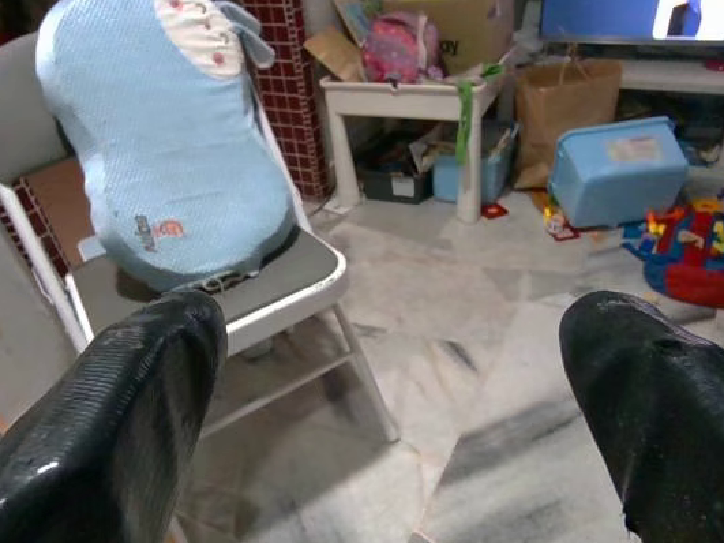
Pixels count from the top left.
Q1. Let me know the depth of pixel <586, 539>. Answer in centimetres. Roughly is fine. Format: JSON
A1. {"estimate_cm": 86}

Q2. Can you tell how far pixel <637, 258> is from the camera in centimetres? Roughly is fine. Format: JSON
A2. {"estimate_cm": 143}

Q3. How far is pixel <423, 460> to pixel <629, 498> in centimetres? Roughly is fine. Format: JSON
A3. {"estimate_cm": 98}

